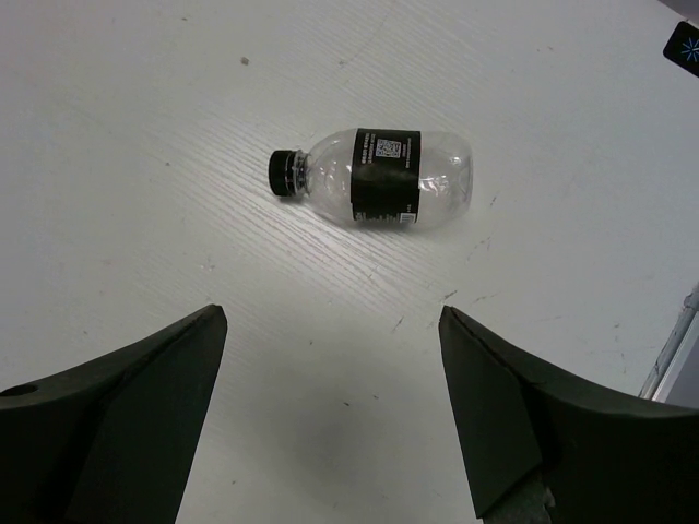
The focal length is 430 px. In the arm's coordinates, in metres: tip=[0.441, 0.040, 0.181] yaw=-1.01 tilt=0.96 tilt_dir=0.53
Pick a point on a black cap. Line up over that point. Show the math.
Black cap: pixel (282, 185)
Going straight down, the gripper lands at: (329, 307)
Gap right in the image ≈ -0.034 m
Gap up in the image ≈ 0.084 m
Image right, in the arm's axes = (cos(yaw), sin(yaw)) = (cos(-1.01), sin(-1.01)) = (0.532, -0.847)
Image up, in the arm's axes = (-sin(yaw), cos(yaw)) = (0.847, 0.532)
Move = gap right × image right + gap up × image up = -0.034 × (0.532, -0.847) + 0.084 × (0.847, 0.532) = (0.053, 0.073) m
New position = tip + move = (0.441, 0.040) + (0.053, 0.073) = (0.494, 0.113) m
Distance to move = √(0.053² + 0.073²) = 0.090 m
Already lined up (within 0.02 m)? 0.090 ≥ 0.02, so no
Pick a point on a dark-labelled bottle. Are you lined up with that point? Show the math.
Dark-labelled bottle: pixel (363, 175)
Going straight down, the gripper lands at: (329, 307)
Gap right in the image ≈ 0.019 m
Gap up in the image ≈ 0.083 m
Image right, in the arm's axes = (cos(yaw), sin(yaw)) = (cos(-1.01), sin(-1.01)) = (0.532, -0.847)
Image up, in the arm's axes = (-sin(yaw), cos(yaw)) = (0.847, 0.532)
Move = gap right × image right + gap up × image up = 0.019 × (0.532, -0.847) + 0.083 × (0.847, 0.532) = (0.080, 0.028) m
New position = tip + move = (0.441, 0.040) + (0.080, 0.028) = (0.521, 0.068) m
Distance to move = √(0.080² + 0.028²) = 0.085 m
Lined up (within 0.02 m)? 0.085 ≥ 0.02, so no
